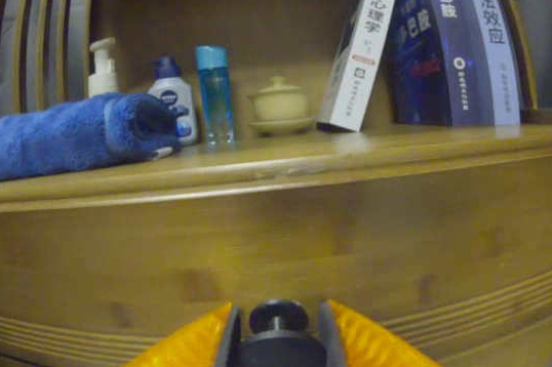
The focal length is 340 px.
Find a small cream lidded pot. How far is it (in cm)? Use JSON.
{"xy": [279, 104], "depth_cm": 38.4}
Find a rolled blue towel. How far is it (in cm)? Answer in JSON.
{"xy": [69, 134], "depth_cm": 19.8}
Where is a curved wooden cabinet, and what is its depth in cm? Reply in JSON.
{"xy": [274, 249], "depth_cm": 14.2}
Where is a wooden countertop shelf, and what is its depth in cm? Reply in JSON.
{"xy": [336, 152], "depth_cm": 16.2}
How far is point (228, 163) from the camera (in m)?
0.163
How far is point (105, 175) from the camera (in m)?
0.162
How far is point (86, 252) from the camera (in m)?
0.138
